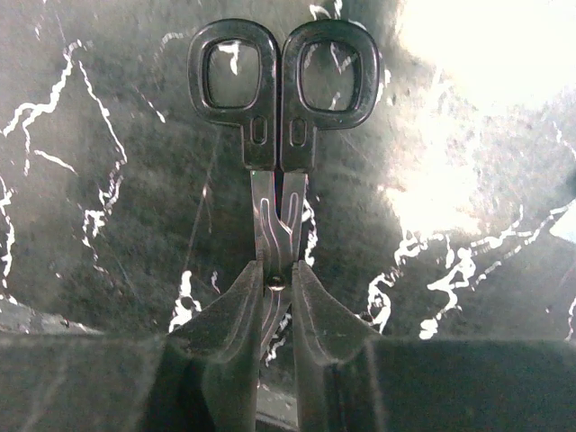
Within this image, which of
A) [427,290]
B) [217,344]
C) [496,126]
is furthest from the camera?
[427,290]

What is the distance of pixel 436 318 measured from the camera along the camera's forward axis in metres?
0.152

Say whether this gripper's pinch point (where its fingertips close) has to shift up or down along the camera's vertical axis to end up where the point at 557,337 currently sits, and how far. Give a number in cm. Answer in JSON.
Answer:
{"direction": "down", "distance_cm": 2.6}

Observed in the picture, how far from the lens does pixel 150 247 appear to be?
156mm

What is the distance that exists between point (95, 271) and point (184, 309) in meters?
0.041

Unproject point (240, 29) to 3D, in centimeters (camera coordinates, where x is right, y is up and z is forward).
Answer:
(-1.5, 5.9, 12.3)

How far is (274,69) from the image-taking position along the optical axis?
0.411ft

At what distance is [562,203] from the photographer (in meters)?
0.133

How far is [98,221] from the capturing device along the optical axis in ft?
0.509

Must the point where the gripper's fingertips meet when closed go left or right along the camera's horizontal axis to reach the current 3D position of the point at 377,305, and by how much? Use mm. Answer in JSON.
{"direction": "right", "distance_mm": 39}

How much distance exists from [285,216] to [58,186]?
0.300ft

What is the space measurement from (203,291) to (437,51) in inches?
4.79

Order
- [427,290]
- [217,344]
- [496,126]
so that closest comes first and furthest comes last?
[217,344] → [496,126] → [427,290]

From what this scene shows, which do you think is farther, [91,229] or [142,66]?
[91,229]

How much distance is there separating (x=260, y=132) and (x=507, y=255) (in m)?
0.098

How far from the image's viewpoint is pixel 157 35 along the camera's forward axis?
0.130 metres

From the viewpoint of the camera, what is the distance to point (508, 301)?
14.6 centimetres

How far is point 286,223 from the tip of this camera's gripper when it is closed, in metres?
0.019

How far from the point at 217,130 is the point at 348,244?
0.063m

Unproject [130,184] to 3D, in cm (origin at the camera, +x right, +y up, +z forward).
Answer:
(-6.0, 1.2, 14.8)

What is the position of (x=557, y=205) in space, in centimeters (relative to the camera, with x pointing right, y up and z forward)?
(9.2, 0.3, 13.3)

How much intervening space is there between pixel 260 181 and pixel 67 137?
0.249ft

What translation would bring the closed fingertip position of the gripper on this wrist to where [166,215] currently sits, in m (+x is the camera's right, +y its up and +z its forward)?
(-0.043, 0.021, 0.002)

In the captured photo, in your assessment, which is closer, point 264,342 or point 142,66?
point 142,66

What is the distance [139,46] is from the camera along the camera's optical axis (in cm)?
13.2

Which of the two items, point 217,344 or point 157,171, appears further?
point 157,171

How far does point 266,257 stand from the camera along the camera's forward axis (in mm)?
149
